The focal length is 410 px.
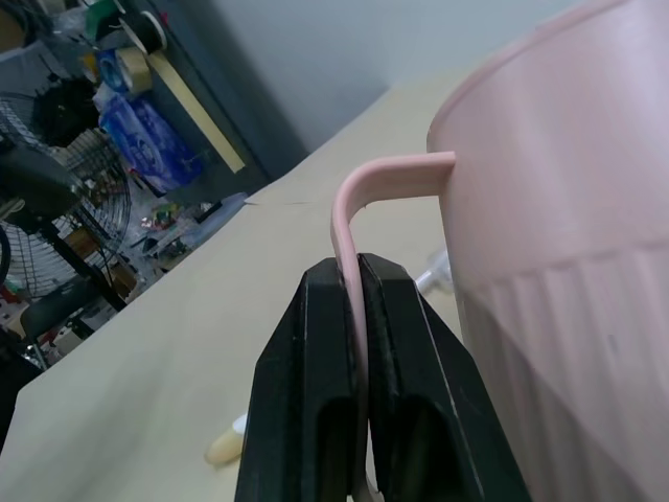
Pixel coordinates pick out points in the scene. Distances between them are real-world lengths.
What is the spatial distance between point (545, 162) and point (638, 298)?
2.9 centimetres

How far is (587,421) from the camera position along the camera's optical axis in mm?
67

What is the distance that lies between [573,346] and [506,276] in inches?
0.67

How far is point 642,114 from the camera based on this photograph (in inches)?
2.83

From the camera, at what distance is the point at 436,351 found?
0.205 feet

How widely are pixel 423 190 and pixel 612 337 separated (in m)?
0.048

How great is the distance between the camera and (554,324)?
0.234ft

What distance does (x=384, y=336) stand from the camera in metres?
0.066

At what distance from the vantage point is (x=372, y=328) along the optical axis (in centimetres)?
7.0

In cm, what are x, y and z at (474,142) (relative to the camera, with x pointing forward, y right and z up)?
(8.7, 3.1, 2.3)

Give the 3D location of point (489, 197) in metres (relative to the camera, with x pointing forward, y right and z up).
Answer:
(0.084, 0.033, 0.011)

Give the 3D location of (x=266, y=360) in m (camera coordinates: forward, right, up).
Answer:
(0.064, -0.010, -0.017)

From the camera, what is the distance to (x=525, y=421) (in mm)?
75

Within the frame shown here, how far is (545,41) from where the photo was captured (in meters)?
0.078

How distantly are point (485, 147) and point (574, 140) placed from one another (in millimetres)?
16

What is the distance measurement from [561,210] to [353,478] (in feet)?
0.198

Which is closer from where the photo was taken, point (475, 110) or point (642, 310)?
point (642, 310)

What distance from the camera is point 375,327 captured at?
68 millimetres
